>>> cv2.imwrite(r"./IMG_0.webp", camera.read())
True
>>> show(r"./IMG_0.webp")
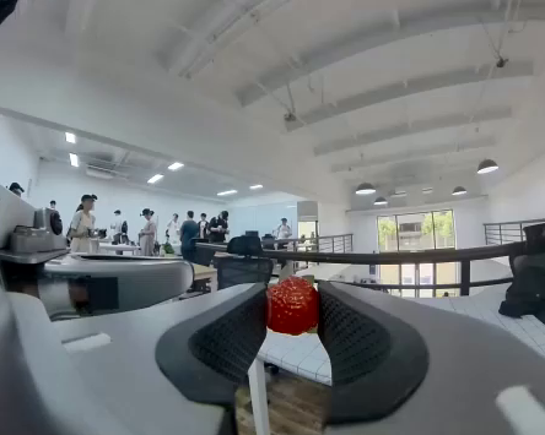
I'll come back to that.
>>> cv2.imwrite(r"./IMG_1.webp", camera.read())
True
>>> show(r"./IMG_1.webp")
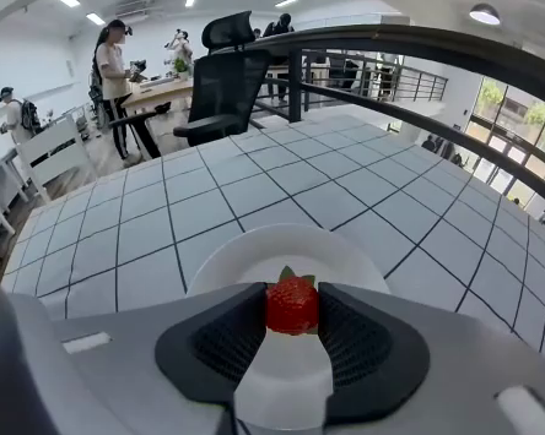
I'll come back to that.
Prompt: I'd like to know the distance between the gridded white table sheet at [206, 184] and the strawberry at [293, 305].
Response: 0.21 m

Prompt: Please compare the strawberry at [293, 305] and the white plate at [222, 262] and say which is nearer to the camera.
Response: the strawberry

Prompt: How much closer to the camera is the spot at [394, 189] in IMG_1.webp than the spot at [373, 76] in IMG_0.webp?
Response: 2.13 m

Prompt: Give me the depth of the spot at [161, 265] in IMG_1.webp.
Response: 0.17 m

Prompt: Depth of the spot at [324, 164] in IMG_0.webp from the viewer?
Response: 5.96 m

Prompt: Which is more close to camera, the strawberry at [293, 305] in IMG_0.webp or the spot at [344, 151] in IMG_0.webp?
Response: the strawberry at [293, 305] in IMG_0.webp

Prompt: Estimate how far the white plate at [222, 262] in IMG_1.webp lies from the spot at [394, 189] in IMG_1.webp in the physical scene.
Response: 0.23 m

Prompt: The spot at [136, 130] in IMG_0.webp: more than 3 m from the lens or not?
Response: no

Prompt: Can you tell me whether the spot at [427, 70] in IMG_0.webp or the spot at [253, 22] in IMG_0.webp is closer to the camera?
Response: the spot at [253, 22] in IMG_0.webp

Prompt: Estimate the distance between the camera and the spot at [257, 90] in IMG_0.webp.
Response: 2.78 m

